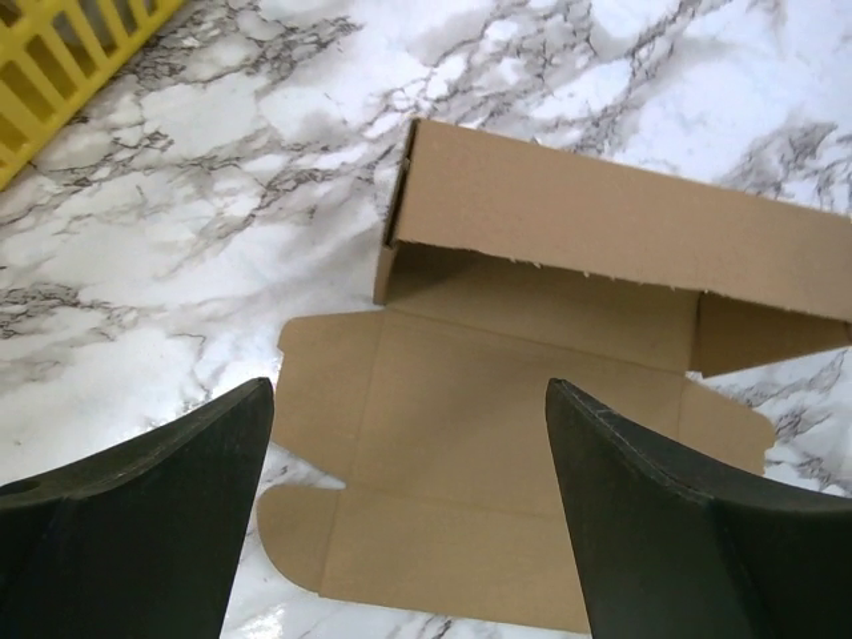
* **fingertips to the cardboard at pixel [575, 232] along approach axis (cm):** 6.3
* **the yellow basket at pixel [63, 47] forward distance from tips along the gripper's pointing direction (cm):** 14.7
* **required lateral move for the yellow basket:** left
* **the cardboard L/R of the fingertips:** right
